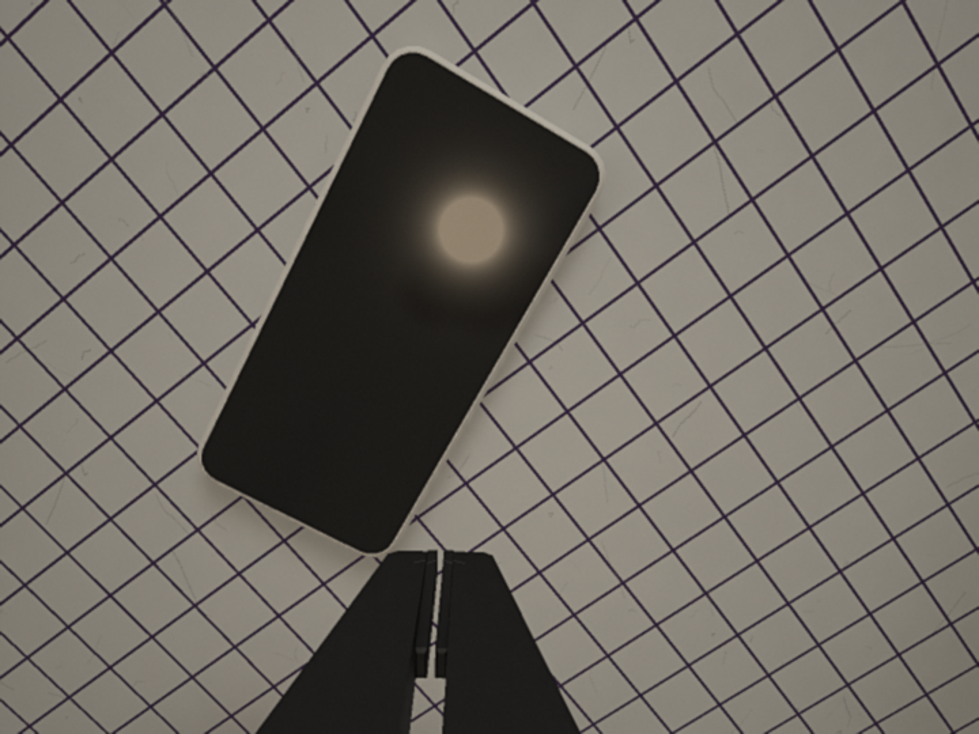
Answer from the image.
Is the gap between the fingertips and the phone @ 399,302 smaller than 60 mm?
nope
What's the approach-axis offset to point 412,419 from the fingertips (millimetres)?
112 mm from the fingertips.
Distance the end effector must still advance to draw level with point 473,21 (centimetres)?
Estimated 12.4 cm.
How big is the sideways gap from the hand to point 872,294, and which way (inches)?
Should be 5.1 in to the right.
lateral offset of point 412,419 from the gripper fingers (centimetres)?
I'd say 1.5 cm to the left.
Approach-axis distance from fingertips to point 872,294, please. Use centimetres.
Roughly 11.8 cm ahead of the tips.
